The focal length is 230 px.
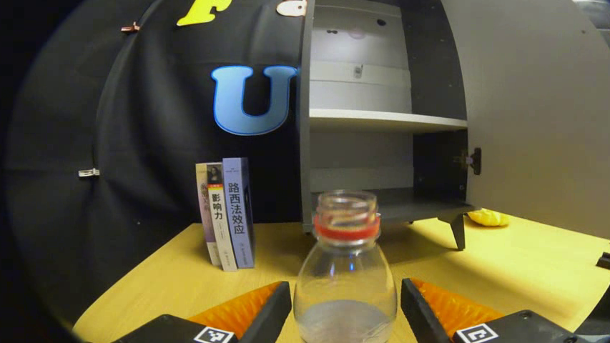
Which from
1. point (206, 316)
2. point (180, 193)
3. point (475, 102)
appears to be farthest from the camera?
point (180, 193)

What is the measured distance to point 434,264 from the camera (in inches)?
15.06

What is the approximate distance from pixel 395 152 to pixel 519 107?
418mm

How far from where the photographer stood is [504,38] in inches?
8.96

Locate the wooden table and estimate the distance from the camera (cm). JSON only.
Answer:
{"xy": [516, 269], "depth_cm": 27.0}

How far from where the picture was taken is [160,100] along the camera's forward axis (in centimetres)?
70.9

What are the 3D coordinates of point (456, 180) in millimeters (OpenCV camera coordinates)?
(348, 23, 443)

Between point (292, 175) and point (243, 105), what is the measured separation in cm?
33.5

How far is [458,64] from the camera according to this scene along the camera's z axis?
0.39 m

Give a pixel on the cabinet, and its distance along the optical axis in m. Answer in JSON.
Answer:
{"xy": [380, 94], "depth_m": 0.642}

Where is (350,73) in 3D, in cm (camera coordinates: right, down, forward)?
(12.6, -34.0, 62.5)

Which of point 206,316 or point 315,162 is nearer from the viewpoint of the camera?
point 206,316

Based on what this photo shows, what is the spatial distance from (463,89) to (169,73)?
980 mm

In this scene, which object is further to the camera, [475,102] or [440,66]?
[440,66]

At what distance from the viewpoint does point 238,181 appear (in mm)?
416

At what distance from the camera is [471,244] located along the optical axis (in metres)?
0.44

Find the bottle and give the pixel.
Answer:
(345, 287)

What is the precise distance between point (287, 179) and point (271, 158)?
0.10 meters

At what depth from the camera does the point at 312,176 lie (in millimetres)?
632

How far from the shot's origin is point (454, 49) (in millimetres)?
394
